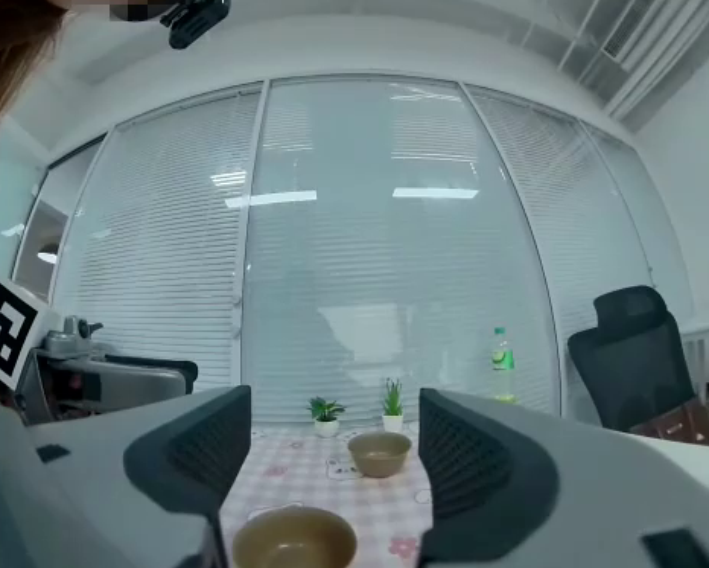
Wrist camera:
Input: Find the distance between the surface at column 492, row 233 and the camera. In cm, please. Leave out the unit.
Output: 78.6
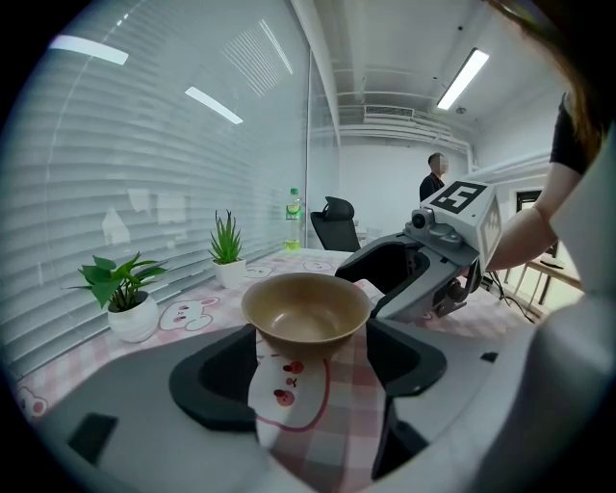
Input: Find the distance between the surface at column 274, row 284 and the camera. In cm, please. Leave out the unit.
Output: 14.5
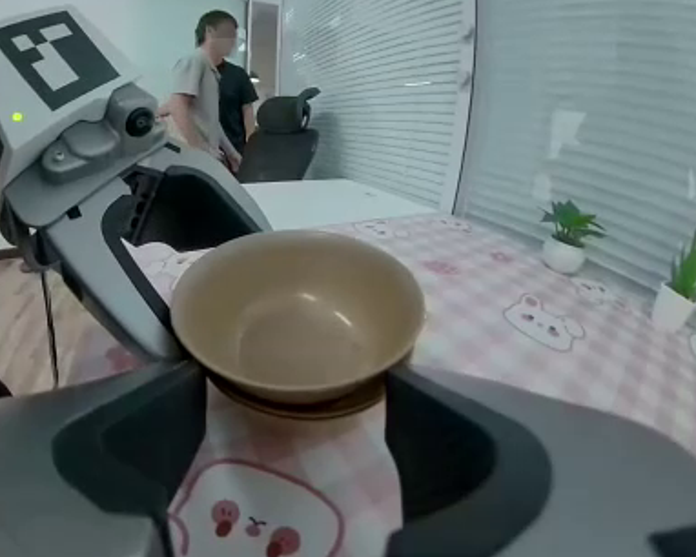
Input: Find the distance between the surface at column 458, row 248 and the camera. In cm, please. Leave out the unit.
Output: 40.9
